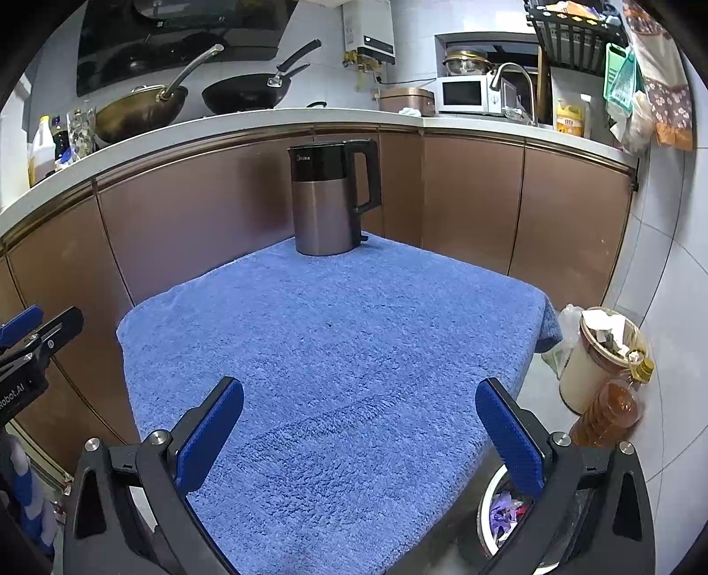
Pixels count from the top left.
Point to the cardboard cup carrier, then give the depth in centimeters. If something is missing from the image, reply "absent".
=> absent
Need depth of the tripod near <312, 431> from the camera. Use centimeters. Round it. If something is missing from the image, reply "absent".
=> absent
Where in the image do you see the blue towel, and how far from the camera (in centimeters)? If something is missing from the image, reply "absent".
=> <336, 354>, 32 centimeters
